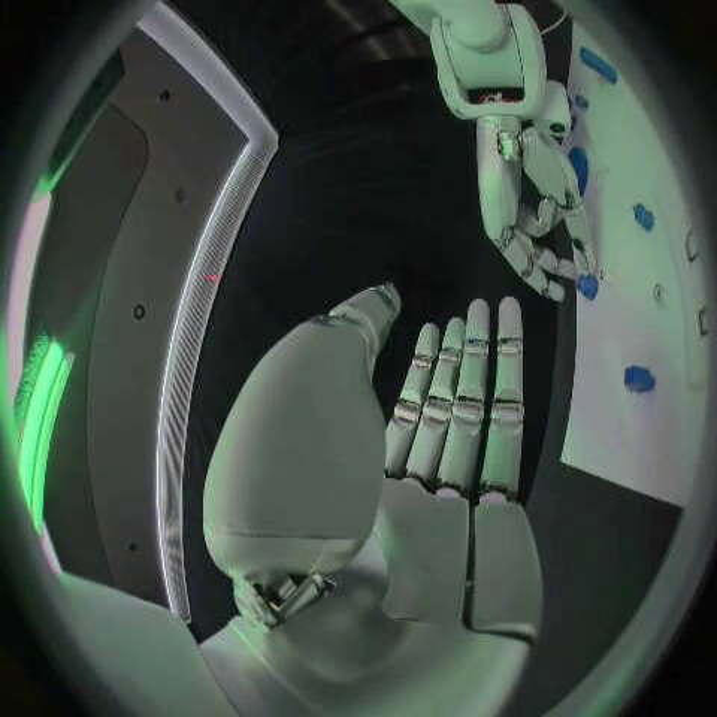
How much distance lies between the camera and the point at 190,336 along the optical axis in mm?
785
